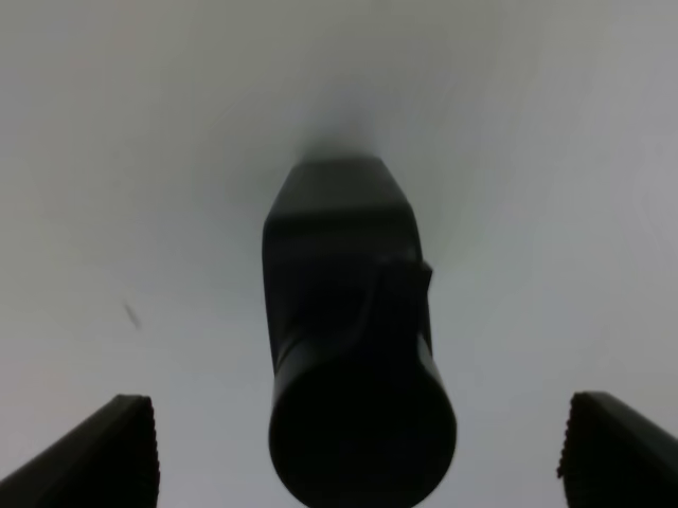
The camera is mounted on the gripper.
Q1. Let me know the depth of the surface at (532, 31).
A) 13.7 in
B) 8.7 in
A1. B

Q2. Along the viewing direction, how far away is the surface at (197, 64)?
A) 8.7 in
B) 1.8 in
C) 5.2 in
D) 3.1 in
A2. A

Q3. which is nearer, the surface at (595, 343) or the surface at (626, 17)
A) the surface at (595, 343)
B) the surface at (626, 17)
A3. B

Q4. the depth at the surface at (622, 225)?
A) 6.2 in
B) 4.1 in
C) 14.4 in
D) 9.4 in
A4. D

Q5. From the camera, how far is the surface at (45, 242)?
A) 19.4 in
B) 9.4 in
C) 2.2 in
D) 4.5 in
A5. B

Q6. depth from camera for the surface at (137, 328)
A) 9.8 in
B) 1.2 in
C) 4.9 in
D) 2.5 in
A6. A

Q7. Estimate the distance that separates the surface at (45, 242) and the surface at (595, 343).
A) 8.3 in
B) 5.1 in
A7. A

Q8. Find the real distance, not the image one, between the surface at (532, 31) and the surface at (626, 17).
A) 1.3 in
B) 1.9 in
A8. A

